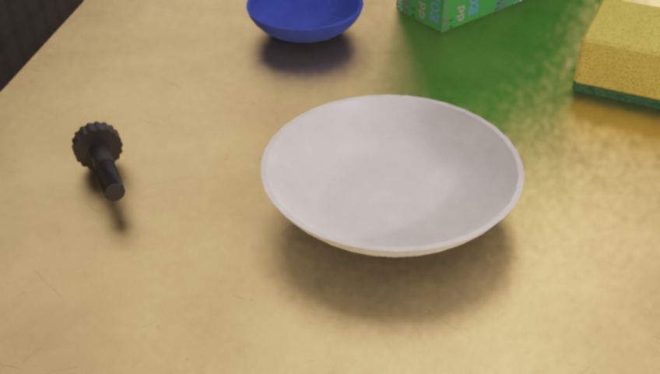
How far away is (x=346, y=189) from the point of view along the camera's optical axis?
1.498ft

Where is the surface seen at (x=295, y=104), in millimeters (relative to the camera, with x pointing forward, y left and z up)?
(537, 23, 56)

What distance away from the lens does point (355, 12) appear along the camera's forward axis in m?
0.616

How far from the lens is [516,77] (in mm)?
562

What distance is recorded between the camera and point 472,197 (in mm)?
444

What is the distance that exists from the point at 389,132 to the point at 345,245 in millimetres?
124

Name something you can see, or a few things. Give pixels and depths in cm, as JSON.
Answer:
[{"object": "bowl", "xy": [304, 18], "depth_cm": 63.2}]

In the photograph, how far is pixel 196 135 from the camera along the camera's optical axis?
0.510 metres

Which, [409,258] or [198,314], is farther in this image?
[409,258]

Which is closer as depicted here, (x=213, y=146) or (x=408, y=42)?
(x=213, y=146)

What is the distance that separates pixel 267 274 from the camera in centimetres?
40.8

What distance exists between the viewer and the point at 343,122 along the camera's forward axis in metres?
0.484

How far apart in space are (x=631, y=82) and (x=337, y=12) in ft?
0.767

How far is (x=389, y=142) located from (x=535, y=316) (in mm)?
150

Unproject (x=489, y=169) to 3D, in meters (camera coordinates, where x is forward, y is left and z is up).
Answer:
(0.450, -0.090, 0.010)

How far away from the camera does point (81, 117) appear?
20.82 inches

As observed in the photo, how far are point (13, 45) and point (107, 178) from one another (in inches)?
24.13

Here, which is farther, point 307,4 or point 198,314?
point 307,4
